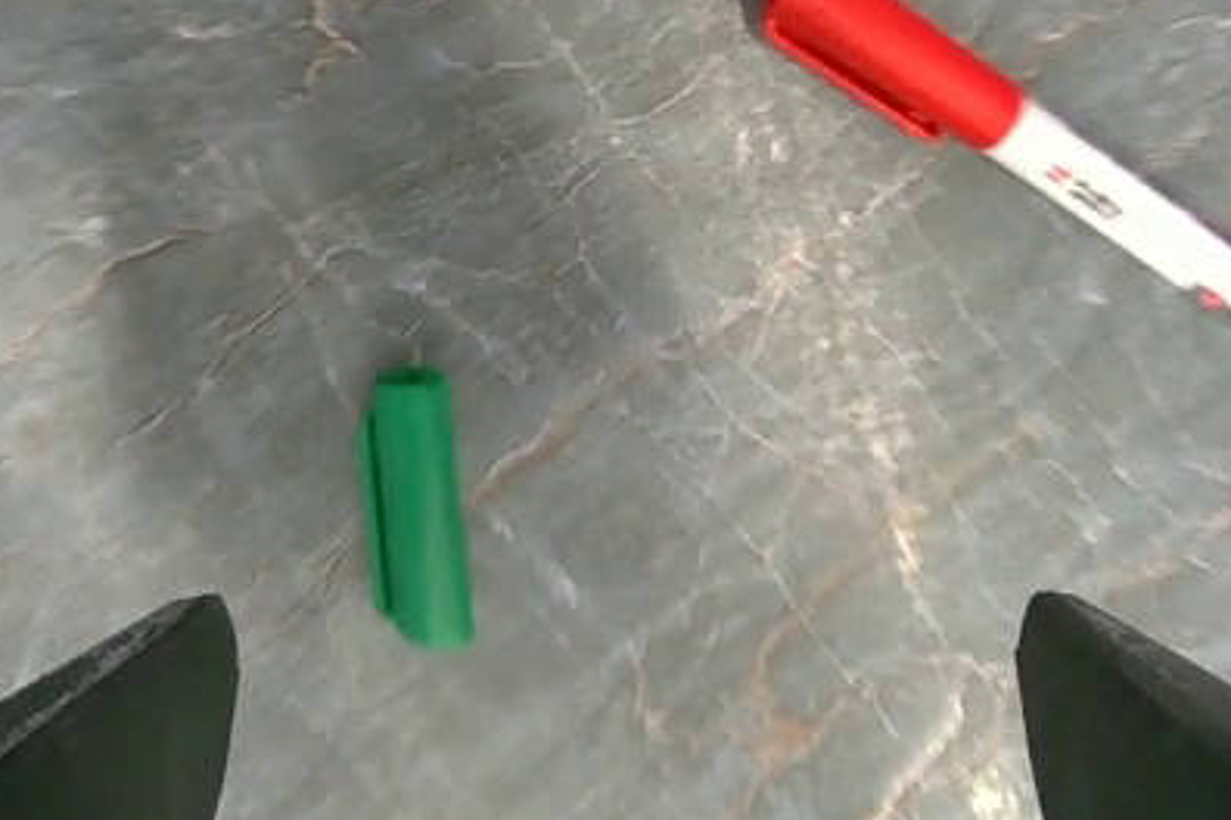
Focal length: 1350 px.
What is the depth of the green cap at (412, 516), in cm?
20.5
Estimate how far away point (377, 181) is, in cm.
18.8
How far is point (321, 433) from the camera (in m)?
0.20
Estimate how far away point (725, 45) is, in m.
0.19
